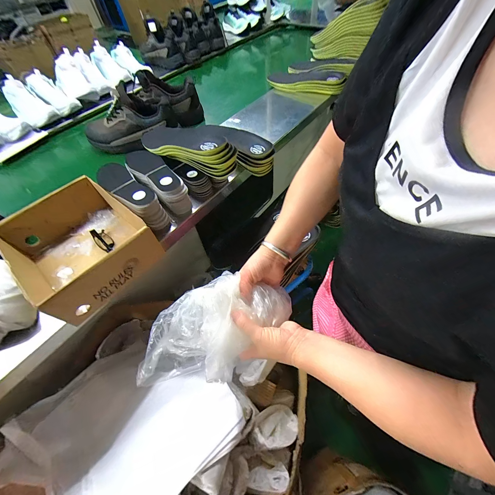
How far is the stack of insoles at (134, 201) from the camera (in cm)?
56.9
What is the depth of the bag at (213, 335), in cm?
36.0
